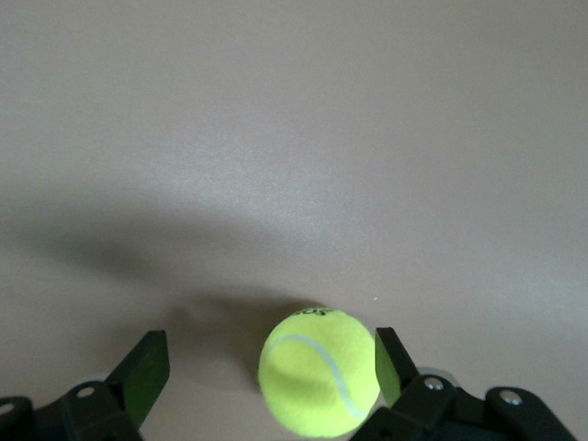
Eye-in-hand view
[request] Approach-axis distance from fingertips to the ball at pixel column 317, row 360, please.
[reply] 12 mm
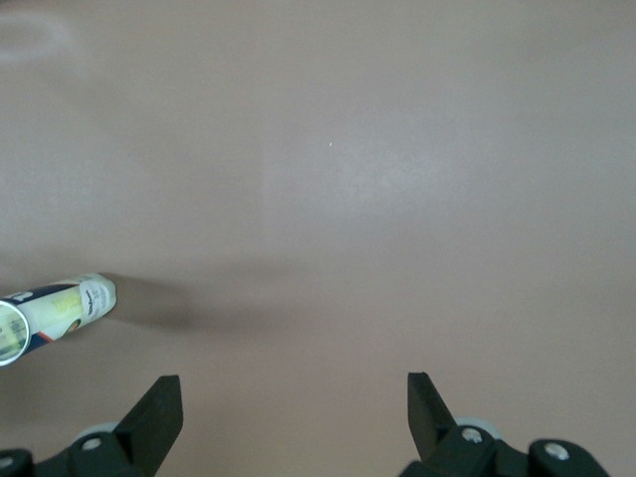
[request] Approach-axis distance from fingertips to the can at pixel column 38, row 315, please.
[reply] 277 mm
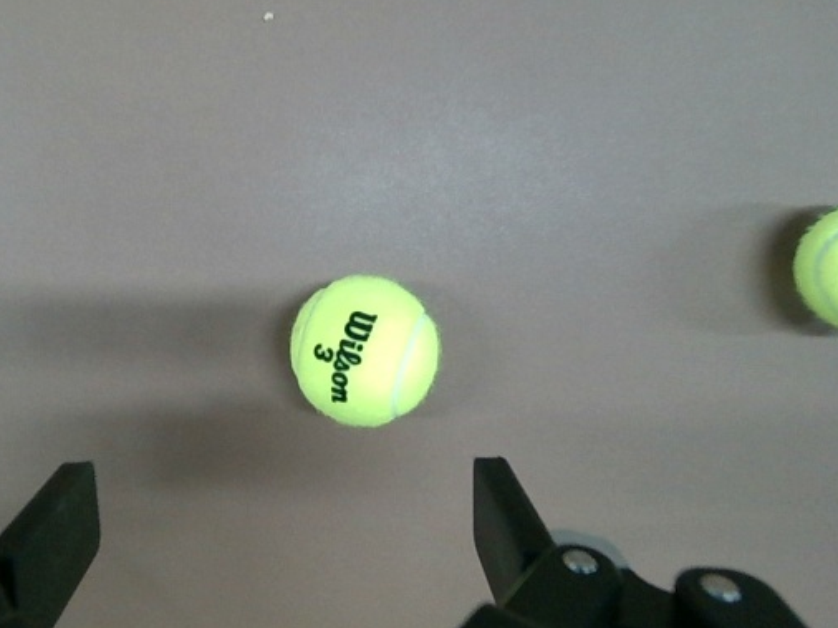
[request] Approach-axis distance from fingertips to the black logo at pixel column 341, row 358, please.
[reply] 107 mm
